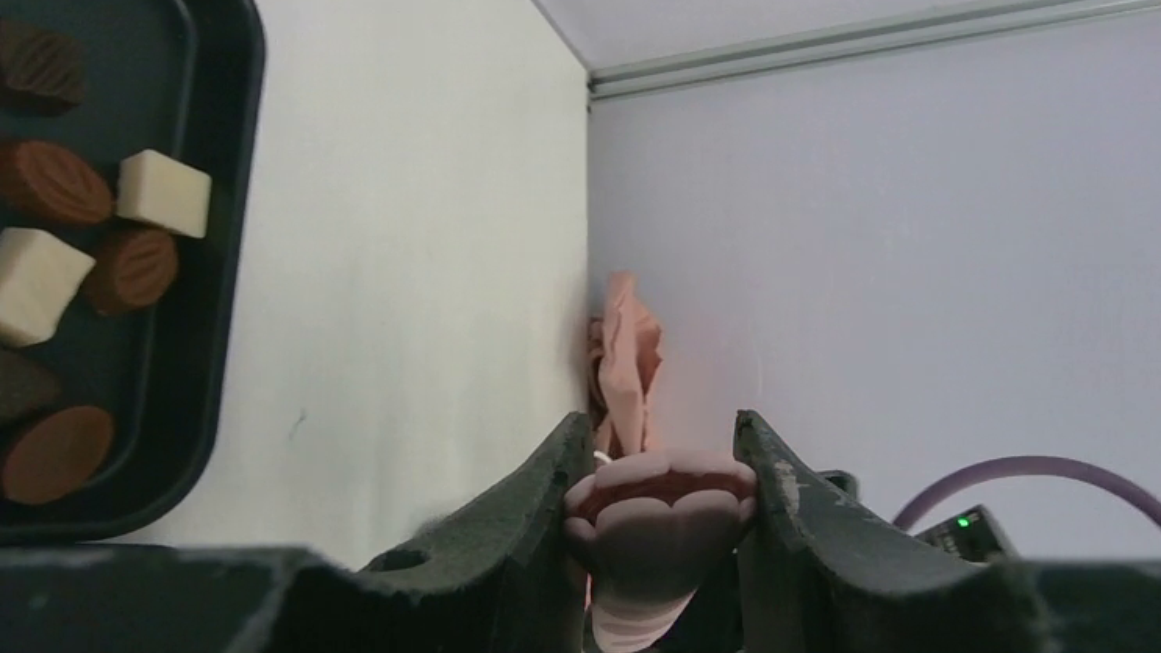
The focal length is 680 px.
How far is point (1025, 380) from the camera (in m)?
0.67
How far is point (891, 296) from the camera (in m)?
0.71
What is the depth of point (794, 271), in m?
0.74
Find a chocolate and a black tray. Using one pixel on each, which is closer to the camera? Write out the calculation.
Chocolate: pixel (135, 269), depth ≈ 24.8 cm
Black tray: pixel (163, 22), depth ≈ 28.0 cm
Comparison: 24.8 < 28.0
Closer: chocolate
